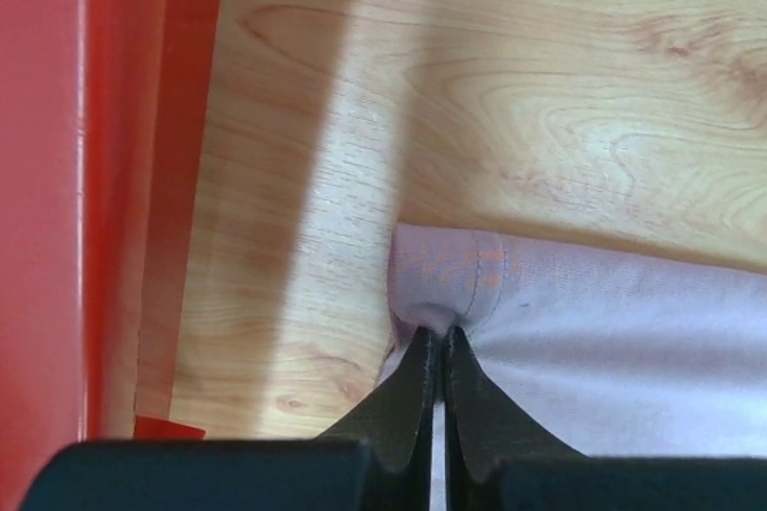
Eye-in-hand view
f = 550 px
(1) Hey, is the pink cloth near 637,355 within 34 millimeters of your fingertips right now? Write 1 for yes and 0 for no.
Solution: 0
